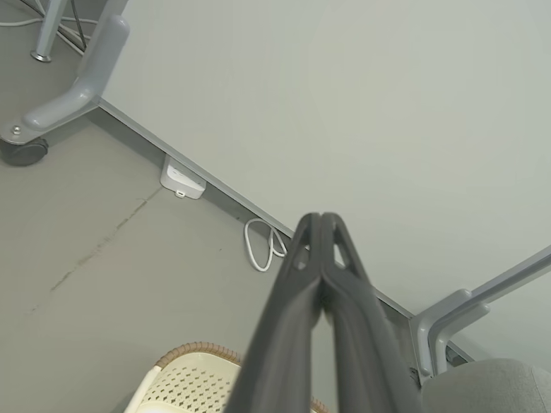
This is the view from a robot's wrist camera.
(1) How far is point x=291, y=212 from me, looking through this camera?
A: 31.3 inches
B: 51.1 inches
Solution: A
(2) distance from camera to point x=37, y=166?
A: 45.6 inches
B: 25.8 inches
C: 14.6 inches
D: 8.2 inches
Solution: B
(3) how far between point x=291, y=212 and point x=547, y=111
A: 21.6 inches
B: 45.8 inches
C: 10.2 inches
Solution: A
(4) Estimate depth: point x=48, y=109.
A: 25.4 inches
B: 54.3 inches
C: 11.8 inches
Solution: A
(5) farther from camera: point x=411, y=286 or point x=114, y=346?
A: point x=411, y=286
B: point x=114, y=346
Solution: A
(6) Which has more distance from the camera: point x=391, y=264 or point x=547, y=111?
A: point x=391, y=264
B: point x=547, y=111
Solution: A
